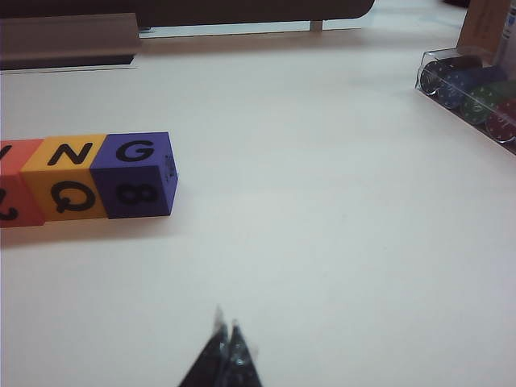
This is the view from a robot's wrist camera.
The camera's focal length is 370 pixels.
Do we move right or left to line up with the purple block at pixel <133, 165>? Left.
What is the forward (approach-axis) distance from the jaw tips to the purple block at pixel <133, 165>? 0.177 meters.
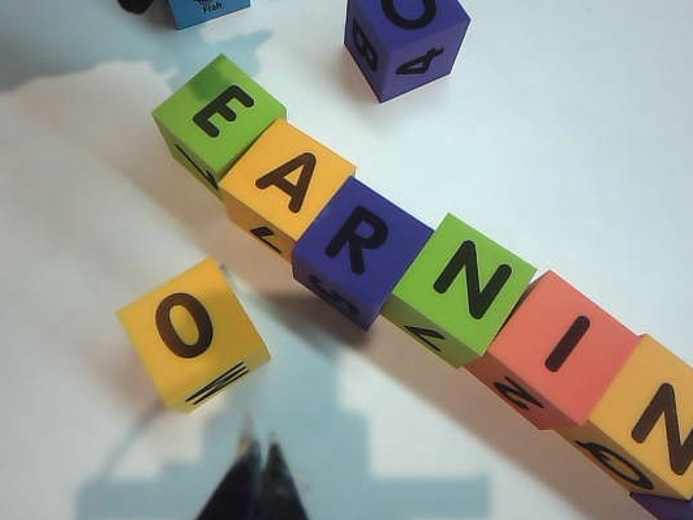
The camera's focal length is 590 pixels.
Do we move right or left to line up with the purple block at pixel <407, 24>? Right.
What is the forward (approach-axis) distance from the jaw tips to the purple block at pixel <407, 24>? 0.269 meters.
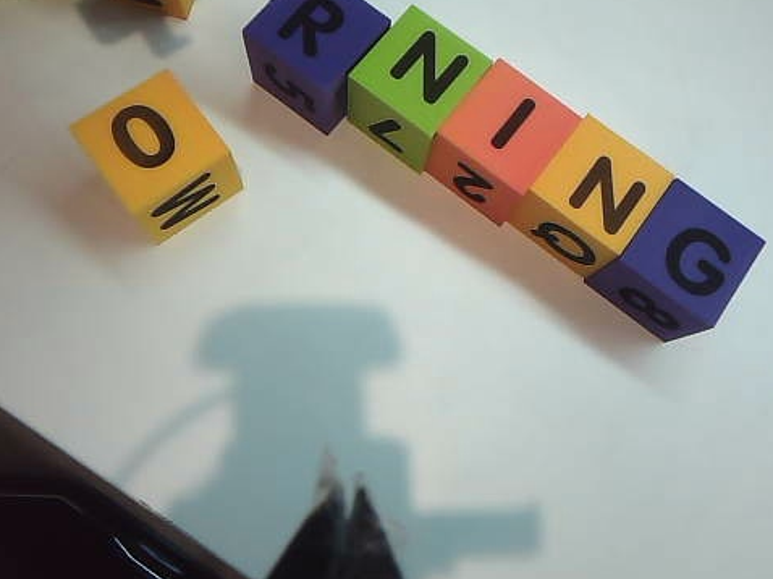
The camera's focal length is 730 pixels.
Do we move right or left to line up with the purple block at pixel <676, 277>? Right.
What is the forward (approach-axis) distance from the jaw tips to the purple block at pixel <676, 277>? 0.195 meters.
